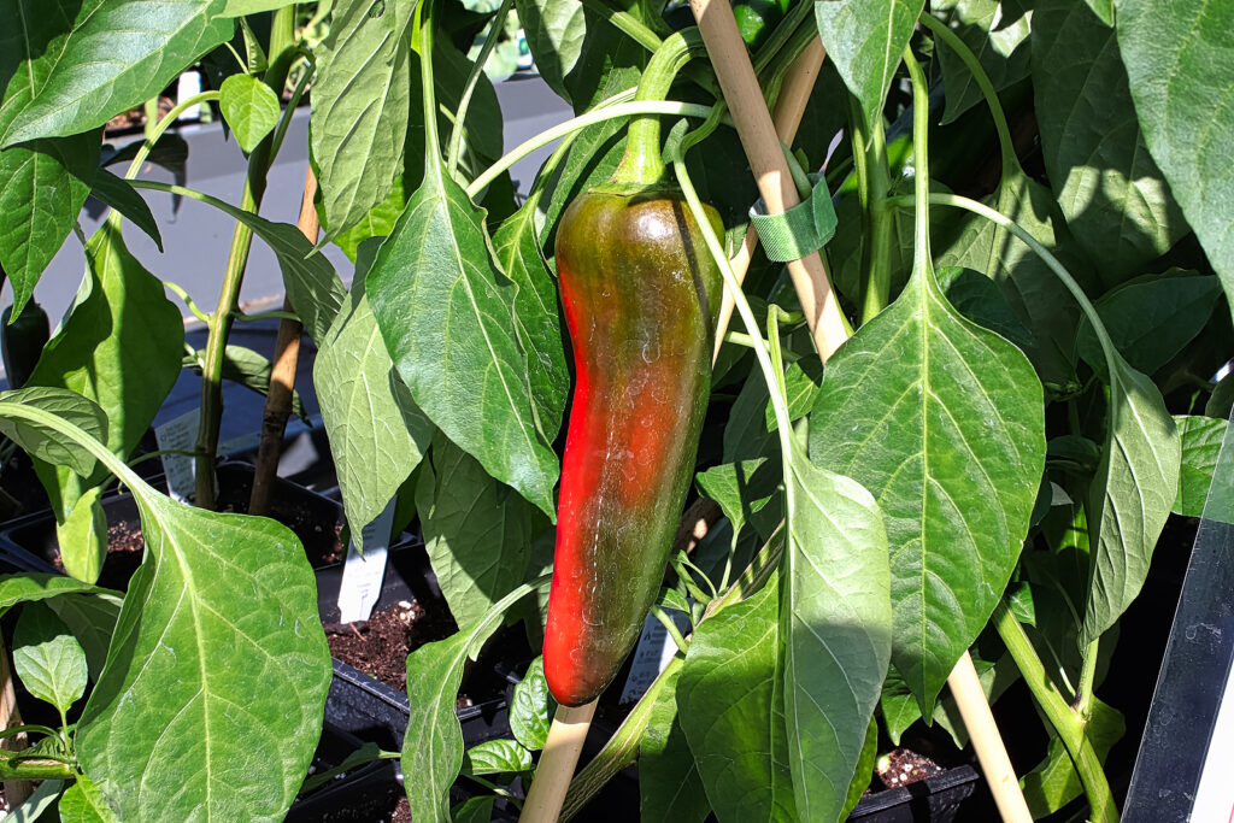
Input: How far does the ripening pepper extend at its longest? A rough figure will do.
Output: 7in, roughly.
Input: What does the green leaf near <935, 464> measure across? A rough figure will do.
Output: Somewhere near 2in.
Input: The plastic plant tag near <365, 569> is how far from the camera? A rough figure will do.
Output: Looks like 31in.
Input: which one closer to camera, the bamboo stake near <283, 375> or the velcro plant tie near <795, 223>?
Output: I'd say the velcro plant tie.
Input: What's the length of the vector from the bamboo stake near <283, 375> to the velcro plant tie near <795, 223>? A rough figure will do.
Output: They're about 15in apart.
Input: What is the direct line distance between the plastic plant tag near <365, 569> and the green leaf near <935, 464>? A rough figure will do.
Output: Estimated: 16in.
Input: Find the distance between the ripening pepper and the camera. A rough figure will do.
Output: Close to 18in.
